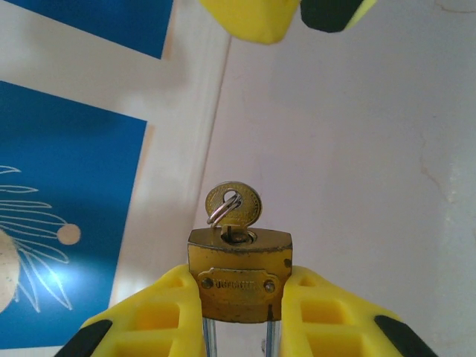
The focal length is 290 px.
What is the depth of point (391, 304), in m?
0.204
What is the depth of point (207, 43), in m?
0.604
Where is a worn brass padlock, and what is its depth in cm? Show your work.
Position in the image: (240, 264)
Endpoints: (240, 183), (240, 322)
Size in the image = 322 − 183 = 139 px
Physical size ≈ 3.9 cm
Distance from the camera = focal length × physical size / size in the image = 290 × 3.9 / 139 = 8.1 cm
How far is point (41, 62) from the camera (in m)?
0.480
